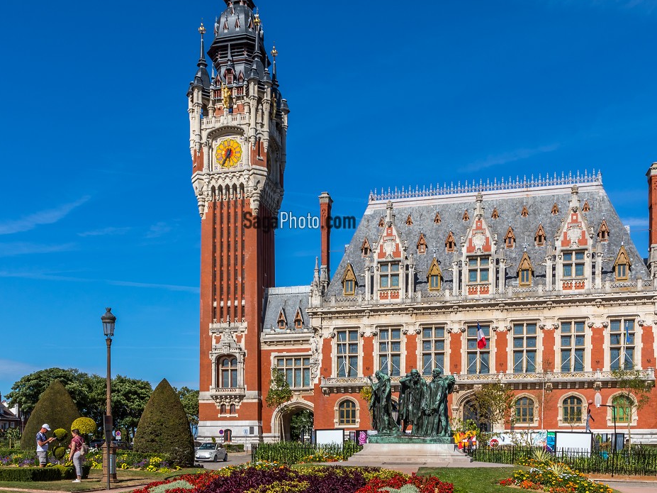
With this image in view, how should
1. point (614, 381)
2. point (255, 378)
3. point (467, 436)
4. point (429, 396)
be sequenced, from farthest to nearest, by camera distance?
point (255, 378) → point (614, 381) → point (467, 436) → point (429, 396)

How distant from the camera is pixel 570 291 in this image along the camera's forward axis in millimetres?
61574

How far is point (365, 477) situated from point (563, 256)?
4325 cm

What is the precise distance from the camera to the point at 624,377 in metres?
58.1

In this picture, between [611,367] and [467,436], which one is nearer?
[467,436]

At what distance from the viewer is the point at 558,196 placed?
215 feet

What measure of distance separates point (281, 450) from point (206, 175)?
42101mm

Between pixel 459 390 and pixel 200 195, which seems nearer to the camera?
pixel 459 390

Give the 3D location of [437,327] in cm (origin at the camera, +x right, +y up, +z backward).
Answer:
(859, -637, -6470)

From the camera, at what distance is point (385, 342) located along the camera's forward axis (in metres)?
65.9

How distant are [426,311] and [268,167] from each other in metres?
23.2

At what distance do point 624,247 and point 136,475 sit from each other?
4084 centimetres

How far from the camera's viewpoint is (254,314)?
2963 inches

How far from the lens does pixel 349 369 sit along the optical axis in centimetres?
6675

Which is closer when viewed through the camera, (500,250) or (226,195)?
(500,250)

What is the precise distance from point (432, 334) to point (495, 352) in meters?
4.98

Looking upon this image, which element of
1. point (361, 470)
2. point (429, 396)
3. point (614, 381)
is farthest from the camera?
point (614, 381)

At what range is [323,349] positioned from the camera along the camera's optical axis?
6762 cm

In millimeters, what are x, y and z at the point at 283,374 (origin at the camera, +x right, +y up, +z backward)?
(-4155, -11618, -74276)

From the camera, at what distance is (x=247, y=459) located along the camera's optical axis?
56891 mm

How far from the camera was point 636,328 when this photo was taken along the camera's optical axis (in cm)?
5958

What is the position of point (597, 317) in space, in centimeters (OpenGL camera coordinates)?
(1969, -519, -6056)

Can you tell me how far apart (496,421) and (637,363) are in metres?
10.8
